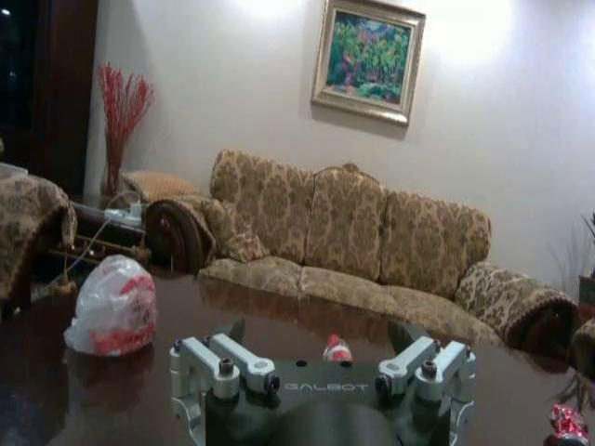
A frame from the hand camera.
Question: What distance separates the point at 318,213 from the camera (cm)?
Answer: 212 cm

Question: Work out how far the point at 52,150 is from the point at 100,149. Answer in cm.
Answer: 36 cm

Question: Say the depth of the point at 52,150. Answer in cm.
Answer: 213 cm

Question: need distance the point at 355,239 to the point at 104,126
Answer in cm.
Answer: 213 cm

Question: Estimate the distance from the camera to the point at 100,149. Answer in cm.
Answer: 245 cm

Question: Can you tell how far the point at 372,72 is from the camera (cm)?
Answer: 235 cm

